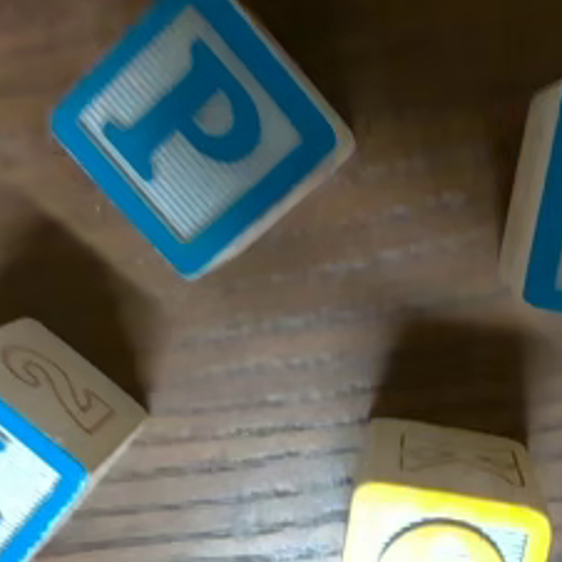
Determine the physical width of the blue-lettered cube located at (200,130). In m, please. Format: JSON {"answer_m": 0.030}
